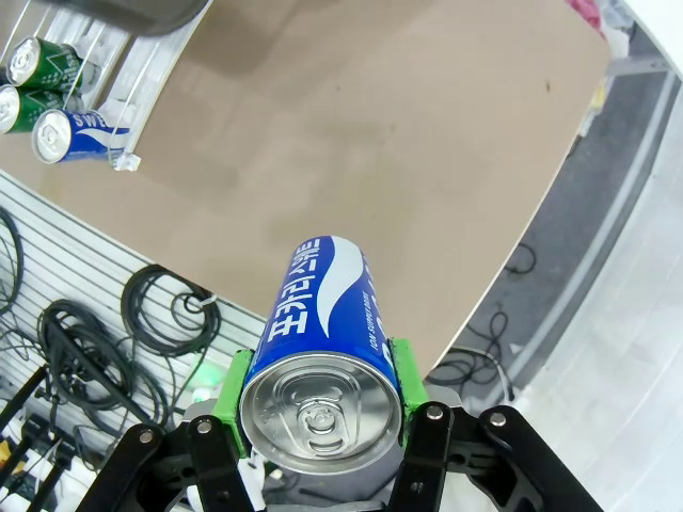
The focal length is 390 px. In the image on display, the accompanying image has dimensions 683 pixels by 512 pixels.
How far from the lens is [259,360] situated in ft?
0.400

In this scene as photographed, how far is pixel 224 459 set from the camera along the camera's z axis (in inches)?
3.55

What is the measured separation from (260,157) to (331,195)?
0.094m

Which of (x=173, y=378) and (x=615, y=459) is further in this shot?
(x=615, y=459)

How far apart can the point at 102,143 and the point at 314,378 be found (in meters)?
0.369

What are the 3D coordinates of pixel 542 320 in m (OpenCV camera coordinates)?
(0.894, 0.250, 1.563)

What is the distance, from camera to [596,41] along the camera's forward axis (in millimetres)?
407

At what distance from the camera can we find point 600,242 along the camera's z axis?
4.830 ft

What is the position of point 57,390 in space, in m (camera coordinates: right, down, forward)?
(-0.609, 0.270, 0.638)

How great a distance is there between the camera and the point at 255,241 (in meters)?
0.460

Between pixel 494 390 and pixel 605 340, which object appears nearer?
pixel 605 340

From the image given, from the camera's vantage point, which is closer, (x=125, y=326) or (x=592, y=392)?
(x=125, y=326)

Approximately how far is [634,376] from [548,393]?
1.454ft

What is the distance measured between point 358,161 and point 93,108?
13.51 inches

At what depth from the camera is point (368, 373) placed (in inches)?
4.60

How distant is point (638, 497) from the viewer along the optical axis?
0.754m

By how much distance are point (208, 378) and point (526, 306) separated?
135.8 cm

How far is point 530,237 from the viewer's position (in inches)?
57.26

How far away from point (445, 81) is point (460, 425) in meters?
0.423

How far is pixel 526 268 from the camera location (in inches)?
58.56

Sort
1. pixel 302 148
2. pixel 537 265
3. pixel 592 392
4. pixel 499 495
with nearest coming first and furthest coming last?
pixel 499 495
pixel 302 148
pixel 592 392
pixel 537 265

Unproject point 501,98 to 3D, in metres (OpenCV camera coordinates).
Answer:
(0.199, -0.208, 0.429)

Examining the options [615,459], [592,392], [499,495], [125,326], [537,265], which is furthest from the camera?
[537,265]
